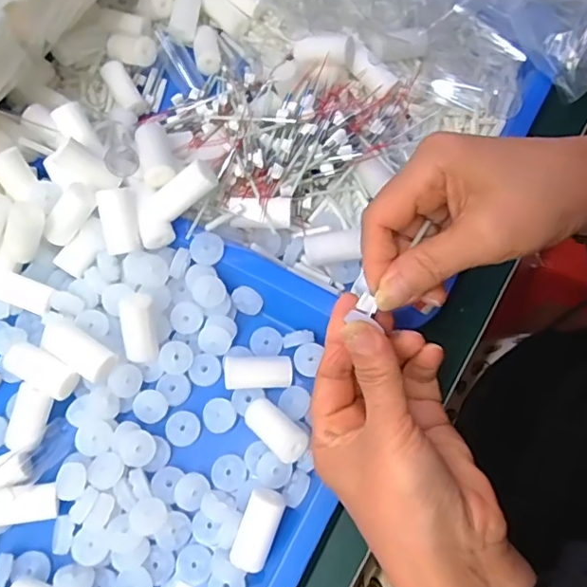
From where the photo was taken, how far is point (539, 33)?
38.2cm

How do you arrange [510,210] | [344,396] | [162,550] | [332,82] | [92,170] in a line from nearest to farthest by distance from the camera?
[510,210] < [344,396] < [162,550] < [92,170] < [332,82]

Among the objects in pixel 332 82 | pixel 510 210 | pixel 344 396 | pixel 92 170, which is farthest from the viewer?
pixel 332 82

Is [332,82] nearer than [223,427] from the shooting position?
No

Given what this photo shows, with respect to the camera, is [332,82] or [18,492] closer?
[18,492]

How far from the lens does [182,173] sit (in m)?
0.332

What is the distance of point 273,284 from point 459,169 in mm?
147

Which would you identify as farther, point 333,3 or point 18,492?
point 333,3

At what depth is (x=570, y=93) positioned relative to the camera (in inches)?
14.64

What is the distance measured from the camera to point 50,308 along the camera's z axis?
1.117 ft

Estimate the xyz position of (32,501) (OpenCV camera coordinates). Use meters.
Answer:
(-0.151, 0.120, 0.307)

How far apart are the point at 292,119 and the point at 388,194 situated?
0.431 ft

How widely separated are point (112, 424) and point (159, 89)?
0.853 feet

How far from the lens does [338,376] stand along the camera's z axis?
0.269 meters

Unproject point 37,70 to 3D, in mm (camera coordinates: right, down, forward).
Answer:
(-190, -165, 393)

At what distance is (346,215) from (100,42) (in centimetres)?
24.0

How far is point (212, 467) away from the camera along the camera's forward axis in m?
0.317

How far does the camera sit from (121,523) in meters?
0.298

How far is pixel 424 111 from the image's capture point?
38.8cm

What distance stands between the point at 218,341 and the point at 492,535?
187 millimetres

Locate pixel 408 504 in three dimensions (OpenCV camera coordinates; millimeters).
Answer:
(48, 87, 218)

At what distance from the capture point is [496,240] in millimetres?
235

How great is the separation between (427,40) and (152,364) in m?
0.311
